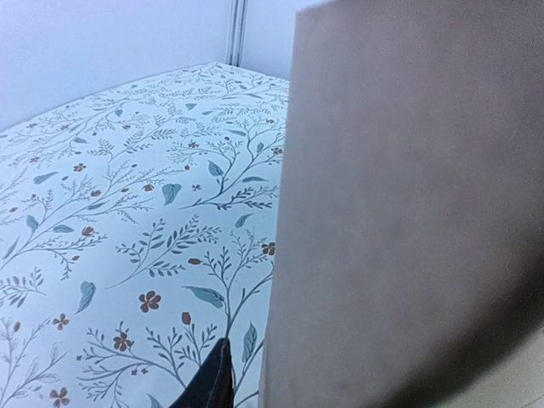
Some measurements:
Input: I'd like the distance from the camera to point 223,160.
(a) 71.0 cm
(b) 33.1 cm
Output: (b) 33.1 cm
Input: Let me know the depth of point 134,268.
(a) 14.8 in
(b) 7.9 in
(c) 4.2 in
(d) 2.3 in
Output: (b) 7.9 in
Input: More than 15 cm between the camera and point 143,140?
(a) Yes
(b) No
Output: (a) Yes
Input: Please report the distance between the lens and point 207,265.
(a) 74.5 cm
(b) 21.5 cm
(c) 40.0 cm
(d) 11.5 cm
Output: (b) 21.5 cm
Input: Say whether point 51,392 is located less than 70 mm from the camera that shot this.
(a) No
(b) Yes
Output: (a) No
